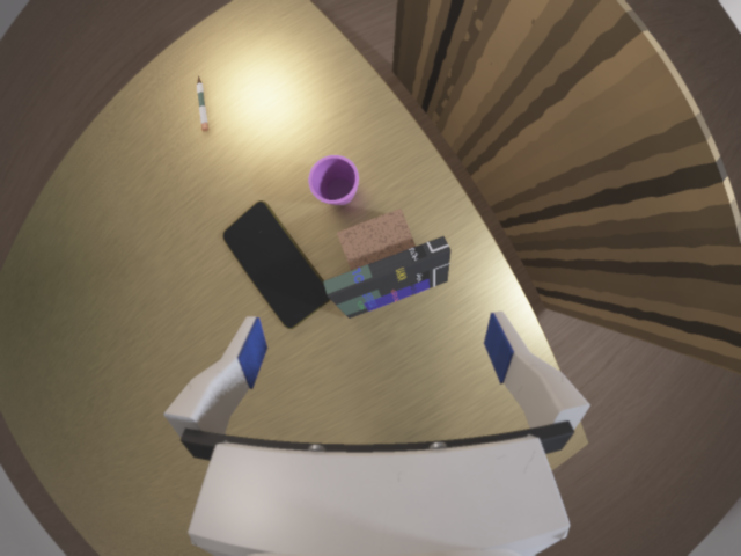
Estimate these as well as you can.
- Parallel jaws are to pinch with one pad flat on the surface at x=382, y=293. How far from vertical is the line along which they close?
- 62 deg.
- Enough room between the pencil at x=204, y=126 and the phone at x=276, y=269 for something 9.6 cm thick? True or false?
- True.
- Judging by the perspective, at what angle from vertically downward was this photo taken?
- 4 deg.
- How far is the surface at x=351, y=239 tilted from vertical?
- 90 deg.
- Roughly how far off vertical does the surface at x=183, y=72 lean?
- 90 deg.
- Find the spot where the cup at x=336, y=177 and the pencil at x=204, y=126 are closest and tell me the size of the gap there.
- 19.6 cm.
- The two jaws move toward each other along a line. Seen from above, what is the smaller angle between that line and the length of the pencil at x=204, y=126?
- 75 deg.
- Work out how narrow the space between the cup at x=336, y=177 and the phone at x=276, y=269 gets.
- 6.2 cm.
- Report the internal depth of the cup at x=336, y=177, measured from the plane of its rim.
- 5.8 cm.
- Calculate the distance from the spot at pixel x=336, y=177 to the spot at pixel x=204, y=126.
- 21.0 cm.
